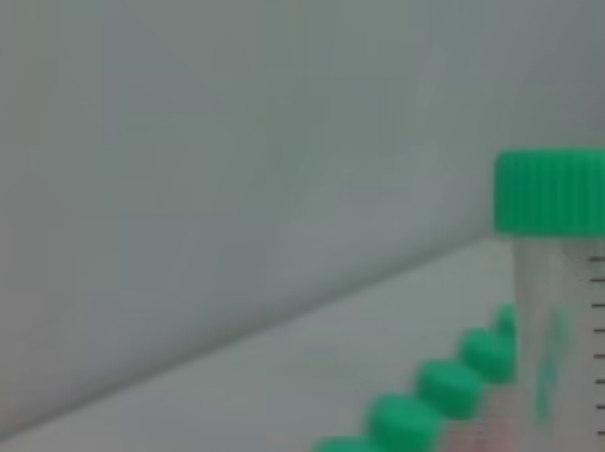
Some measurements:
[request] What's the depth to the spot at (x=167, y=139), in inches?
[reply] 24 in
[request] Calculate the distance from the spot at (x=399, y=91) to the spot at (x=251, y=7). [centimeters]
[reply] 16 cm
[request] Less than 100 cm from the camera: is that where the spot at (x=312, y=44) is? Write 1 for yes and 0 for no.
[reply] 1
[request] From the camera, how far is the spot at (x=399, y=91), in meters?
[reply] 0.76 m
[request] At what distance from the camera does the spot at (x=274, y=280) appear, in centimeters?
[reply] 71 cm
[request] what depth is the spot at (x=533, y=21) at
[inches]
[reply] 34 in
